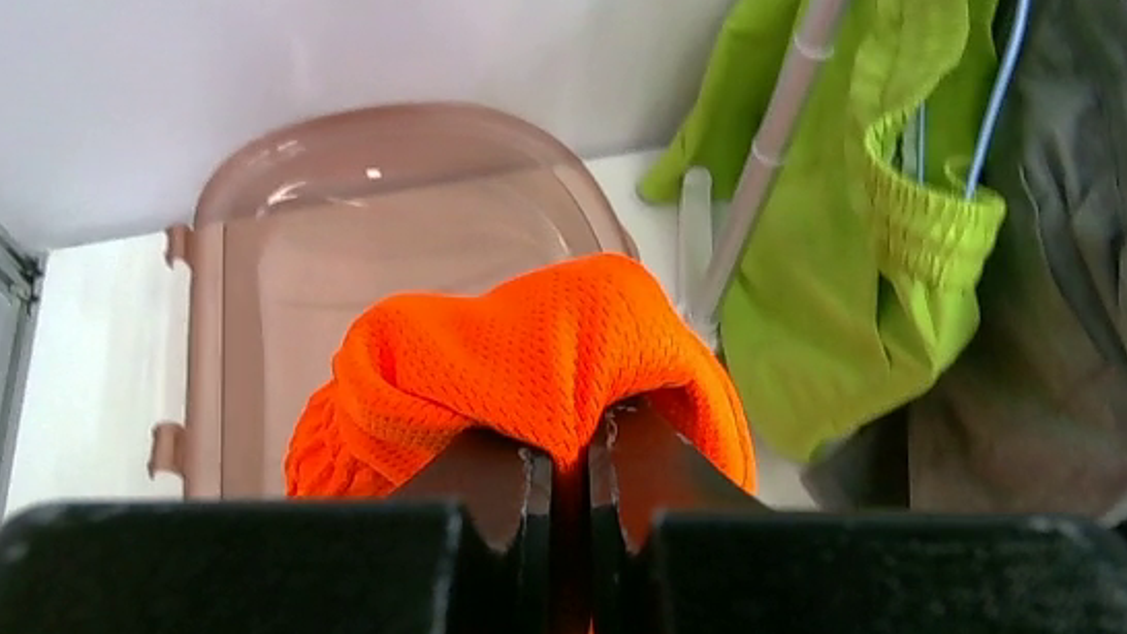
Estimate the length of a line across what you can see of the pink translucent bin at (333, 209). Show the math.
Real size ~ 35.1 cm
Edge pixels: (187, 370), (543, 130)
Size in the image = sqrt((543 - 187)**2 + (370 - 130)**2) = 429 px
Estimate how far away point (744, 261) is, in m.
0.688
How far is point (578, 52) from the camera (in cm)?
74.6
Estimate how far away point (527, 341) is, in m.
0.103
